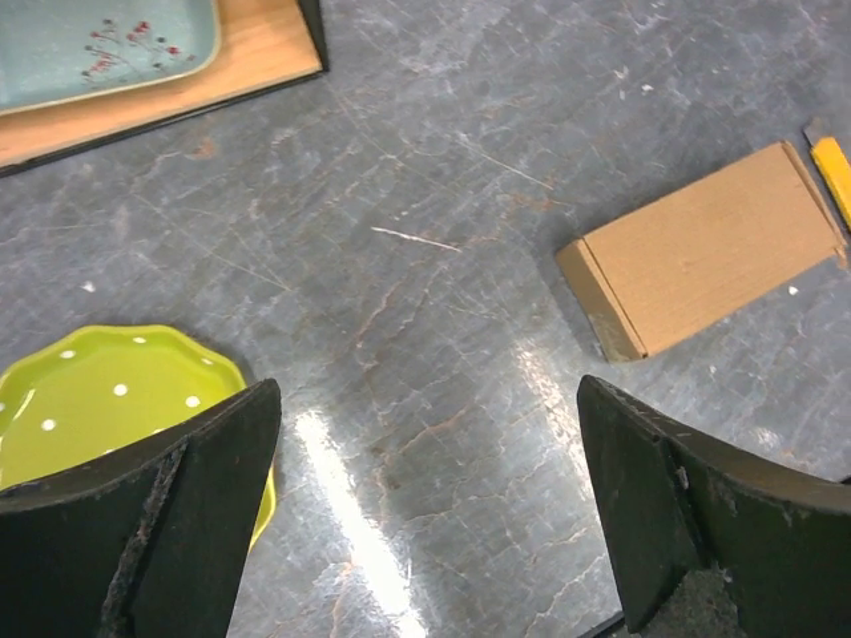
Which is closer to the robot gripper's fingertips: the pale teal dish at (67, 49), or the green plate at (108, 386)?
the green plate
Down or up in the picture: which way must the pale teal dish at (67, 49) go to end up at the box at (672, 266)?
down
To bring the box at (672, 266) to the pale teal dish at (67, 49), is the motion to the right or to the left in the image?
left
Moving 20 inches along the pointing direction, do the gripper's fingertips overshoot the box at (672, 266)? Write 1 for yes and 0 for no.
1
